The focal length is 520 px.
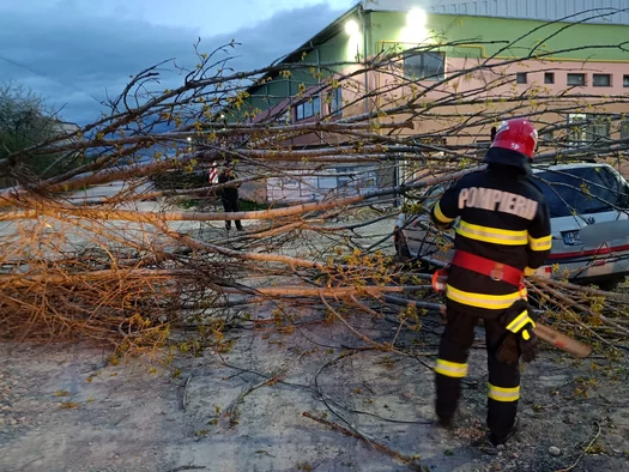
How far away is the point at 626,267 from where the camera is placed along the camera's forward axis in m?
5.26

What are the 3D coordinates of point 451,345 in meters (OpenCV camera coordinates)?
(0.81, 0.65, 3.08)

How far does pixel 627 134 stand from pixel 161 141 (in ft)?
13.6

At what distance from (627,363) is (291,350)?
2.64 m

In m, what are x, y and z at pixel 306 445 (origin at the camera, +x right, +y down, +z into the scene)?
(-0.05, 1.22, 3.05)

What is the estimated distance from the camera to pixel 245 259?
5025mm

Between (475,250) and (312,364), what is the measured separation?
6.03ft

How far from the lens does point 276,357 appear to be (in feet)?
14.5

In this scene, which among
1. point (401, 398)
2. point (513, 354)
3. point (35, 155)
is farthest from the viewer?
point (35, 155)

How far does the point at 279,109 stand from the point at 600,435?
12.5 feet

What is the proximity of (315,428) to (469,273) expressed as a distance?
4.38 feet

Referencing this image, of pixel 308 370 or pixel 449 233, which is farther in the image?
pixel 449 233

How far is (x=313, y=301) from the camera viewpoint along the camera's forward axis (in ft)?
17.3

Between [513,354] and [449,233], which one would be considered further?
[449,233]

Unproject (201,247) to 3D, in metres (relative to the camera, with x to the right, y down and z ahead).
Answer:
(-1.07, 0.11, 5.01)

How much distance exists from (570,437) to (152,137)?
3939mm

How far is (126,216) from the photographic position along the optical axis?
511cm

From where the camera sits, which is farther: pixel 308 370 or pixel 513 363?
pixel 308 370

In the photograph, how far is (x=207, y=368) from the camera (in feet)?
13.9

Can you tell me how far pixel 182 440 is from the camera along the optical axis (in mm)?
3147

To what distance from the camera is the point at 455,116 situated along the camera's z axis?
482 centimetres

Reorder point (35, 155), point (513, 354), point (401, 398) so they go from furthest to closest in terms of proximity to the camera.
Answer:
1. point (35, 155)
2. point (401, 398)
3. point (513, 354)

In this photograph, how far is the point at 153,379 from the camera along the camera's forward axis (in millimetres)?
4047
